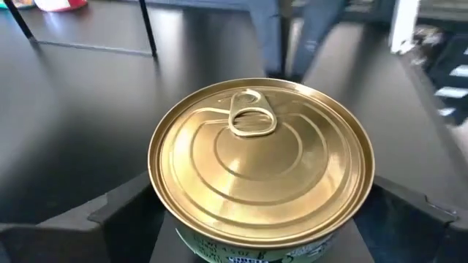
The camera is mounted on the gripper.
the gold-lidded tin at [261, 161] above/below tool axis (wrist cam): Up by 0.015 metres.
the gold-lidded tin z distance from camera: 0.089 metres.
